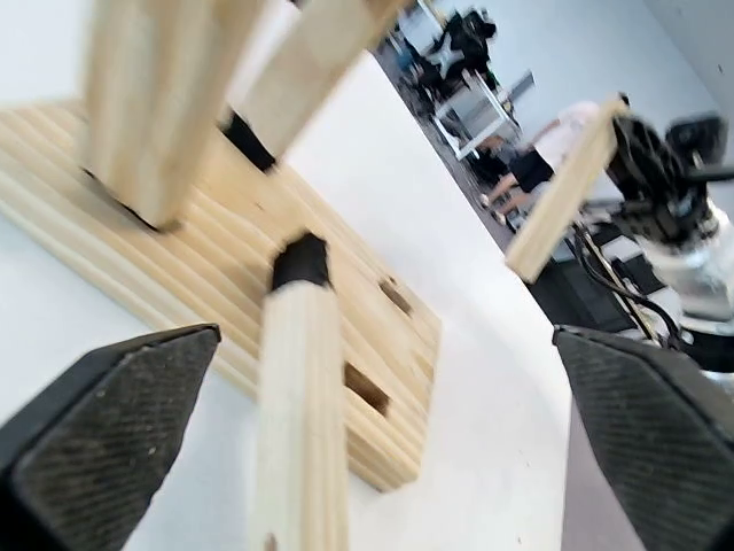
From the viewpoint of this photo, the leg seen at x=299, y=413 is 12.1cm away.
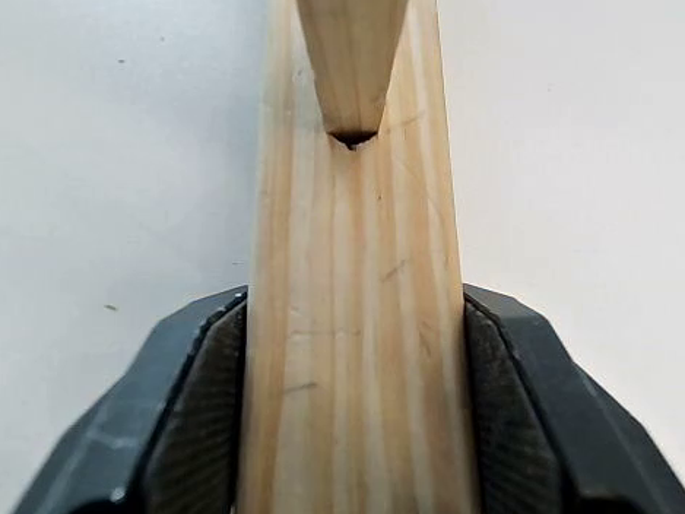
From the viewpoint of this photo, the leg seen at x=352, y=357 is 8.1cm away.
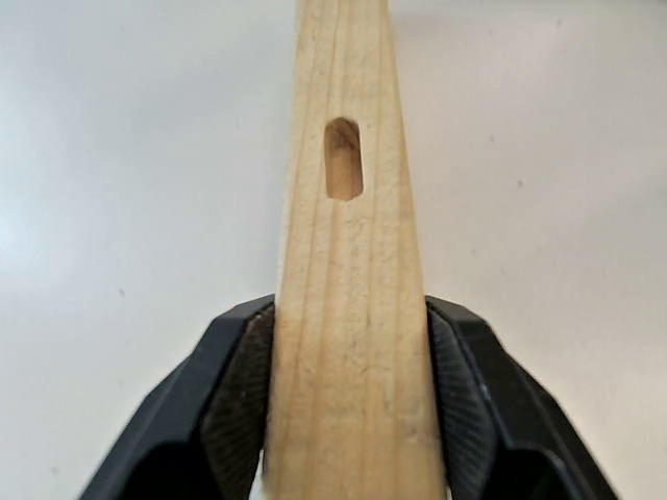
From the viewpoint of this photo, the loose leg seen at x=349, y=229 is 8.9cm away.
